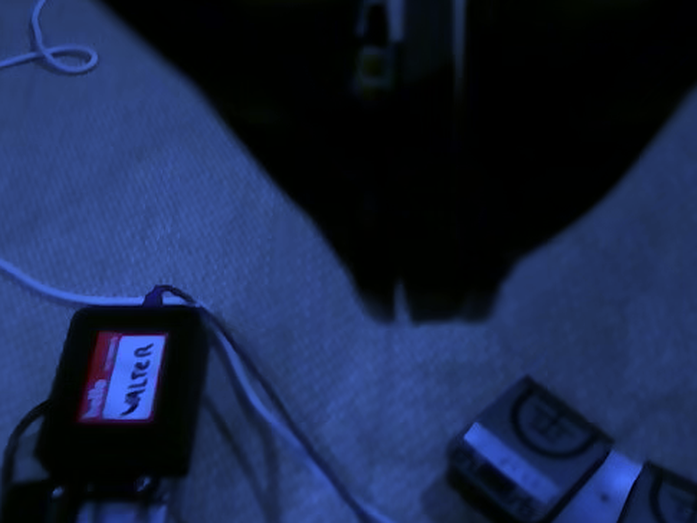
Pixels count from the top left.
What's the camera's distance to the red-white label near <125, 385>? 57.5 cm
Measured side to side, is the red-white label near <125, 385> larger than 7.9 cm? no
